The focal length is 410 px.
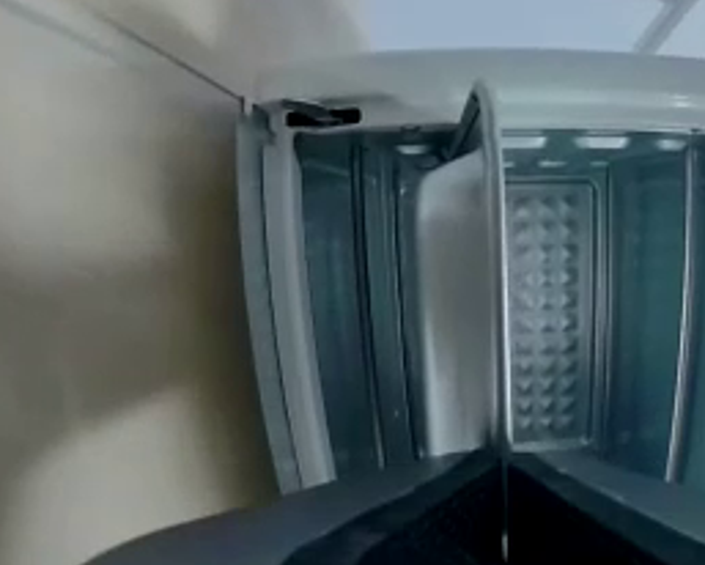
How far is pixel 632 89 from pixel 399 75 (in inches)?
3.48

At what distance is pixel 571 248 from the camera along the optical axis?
35.6cm

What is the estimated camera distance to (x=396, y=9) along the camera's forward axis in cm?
120.6

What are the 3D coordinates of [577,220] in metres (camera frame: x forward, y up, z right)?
(0.349, 0.058, 0.210)

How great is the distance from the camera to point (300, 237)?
0.563 ft

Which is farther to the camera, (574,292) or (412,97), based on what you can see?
(574,292)

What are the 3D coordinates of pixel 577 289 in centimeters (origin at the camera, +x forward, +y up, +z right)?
(36.1, -1.0, 21.5)

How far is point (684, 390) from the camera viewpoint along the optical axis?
196 millimetres

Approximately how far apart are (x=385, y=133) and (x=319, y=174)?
1.64 inches

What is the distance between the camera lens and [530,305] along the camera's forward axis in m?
0.379

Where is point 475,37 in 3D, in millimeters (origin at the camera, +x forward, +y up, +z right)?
(1285, 884, 391)

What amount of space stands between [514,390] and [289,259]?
12.86 inches

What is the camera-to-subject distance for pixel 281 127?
0.520 feet

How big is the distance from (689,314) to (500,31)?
140.7cm

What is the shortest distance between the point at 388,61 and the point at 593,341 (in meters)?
0.349

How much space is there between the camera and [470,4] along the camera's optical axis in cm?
110.2

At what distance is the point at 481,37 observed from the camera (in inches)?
50.34

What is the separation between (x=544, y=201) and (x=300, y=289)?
0.925 feet

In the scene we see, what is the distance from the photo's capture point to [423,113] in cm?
14.8
